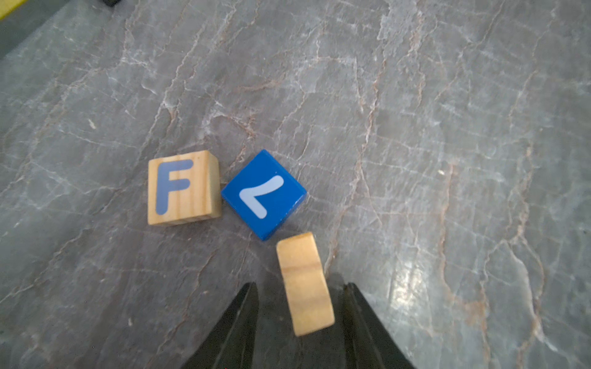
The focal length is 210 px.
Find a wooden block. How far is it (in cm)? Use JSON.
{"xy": [306, 290], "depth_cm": 8.6}
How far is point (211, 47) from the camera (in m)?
0.134
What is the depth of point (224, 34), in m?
0.136
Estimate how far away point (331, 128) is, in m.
0.119
